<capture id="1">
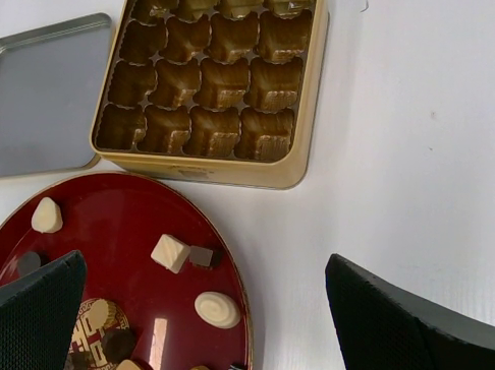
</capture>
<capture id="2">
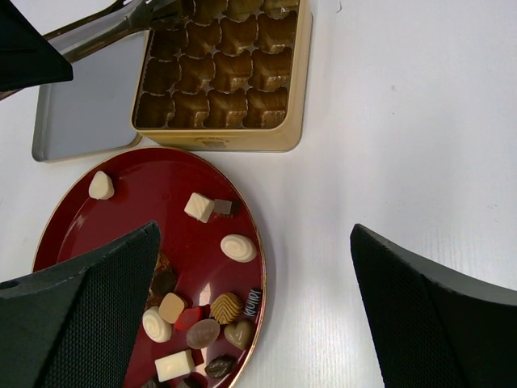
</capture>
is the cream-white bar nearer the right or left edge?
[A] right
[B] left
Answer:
[B]
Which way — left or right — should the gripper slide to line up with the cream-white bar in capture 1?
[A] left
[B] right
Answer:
[A]
